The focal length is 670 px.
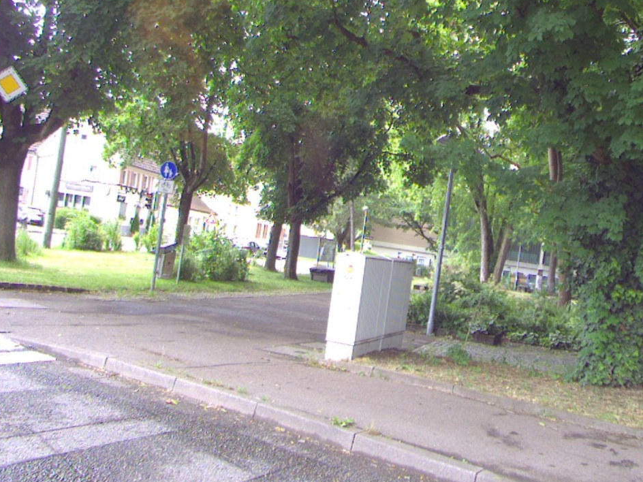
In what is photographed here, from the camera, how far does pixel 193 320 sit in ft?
38.5

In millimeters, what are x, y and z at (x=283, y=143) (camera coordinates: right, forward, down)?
(-1471, 27489, -3790)

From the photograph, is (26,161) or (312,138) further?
(312,138)

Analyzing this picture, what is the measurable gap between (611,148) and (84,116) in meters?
14.2

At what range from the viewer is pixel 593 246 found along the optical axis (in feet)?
28.2

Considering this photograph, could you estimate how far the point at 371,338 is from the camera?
8852 mm

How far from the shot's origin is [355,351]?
27.6 ft

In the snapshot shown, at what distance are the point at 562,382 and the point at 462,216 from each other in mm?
37547

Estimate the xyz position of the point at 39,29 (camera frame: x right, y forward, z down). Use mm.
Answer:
(-5668, 14401, -4134)

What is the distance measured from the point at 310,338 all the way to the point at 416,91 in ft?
14.1

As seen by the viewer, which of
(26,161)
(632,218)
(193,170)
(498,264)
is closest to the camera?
(632,218)

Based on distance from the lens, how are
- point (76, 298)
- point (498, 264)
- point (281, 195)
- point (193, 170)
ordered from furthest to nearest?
1. point (498, 264)
2. point (193, 170)
3. point (281, 195)
4. point (76, 298)

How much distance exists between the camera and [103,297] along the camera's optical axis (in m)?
13.9

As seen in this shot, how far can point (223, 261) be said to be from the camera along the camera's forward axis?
873 inches

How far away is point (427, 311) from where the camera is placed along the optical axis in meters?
14.6

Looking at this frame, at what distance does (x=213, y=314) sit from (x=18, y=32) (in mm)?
7639

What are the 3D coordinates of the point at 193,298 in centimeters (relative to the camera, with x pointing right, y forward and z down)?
(-296, 1621, 130)

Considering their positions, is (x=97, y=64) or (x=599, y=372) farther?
(x=97, y=64)

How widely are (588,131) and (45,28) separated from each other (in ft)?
39.2

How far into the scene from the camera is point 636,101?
19.0ft

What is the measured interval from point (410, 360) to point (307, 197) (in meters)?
19.6

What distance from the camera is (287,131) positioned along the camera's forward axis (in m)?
21.4

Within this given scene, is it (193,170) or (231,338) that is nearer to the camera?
(231,338)
